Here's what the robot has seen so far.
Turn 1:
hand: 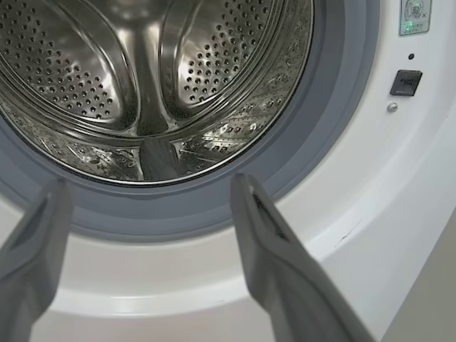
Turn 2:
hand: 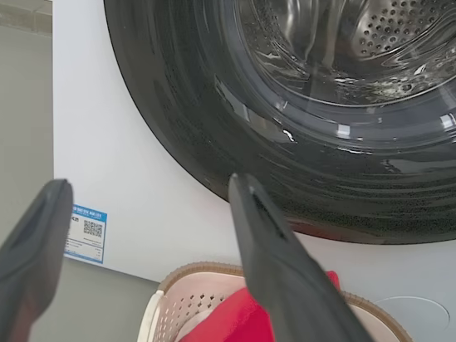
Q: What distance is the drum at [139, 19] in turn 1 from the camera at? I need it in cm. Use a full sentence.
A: The distance from the camera to the drum at [139, 19] in turn 1 comes out to 51.5 centimeters.
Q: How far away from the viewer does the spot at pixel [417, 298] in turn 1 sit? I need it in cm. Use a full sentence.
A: Relative to the camera, the spot at pixel [417, 298] in turn 1 sits at a depth of 75.1 centimeters.
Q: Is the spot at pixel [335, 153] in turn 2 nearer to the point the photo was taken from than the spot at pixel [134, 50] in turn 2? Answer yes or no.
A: no
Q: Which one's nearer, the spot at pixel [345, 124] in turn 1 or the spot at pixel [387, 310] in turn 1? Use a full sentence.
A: For the spot at pixel [345, 124] in turn 1 versus the spot at pixel [387, 310] in turn 1, closer to the camera is the spot at pixel [345, 124] in turn 1.
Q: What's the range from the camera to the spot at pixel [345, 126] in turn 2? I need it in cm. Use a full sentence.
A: The spot at pixel [345, 126] in turn 2 sits 42.4 centimeters from the camera.
